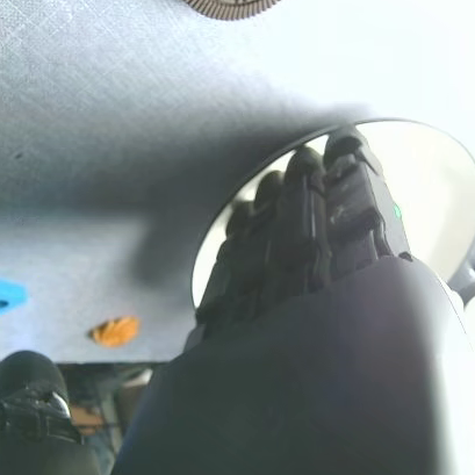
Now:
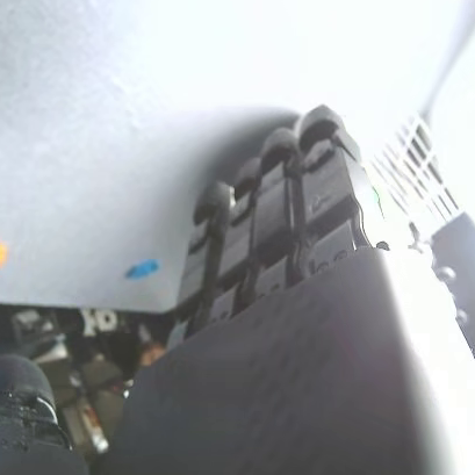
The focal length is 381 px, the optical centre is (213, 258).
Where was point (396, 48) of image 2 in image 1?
out of view
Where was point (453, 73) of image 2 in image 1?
out of view
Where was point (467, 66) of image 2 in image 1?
out of view
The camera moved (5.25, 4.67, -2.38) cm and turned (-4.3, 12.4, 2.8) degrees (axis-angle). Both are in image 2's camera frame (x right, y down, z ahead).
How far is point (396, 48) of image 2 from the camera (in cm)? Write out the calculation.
Same point in image 1: out of view, so can't triangulate
Depth ≈ 38.3 cm
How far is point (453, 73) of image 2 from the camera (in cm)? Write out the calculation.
Same point in image 1: out of view, so can't triangulate
Depth ≈ 49.6 cm
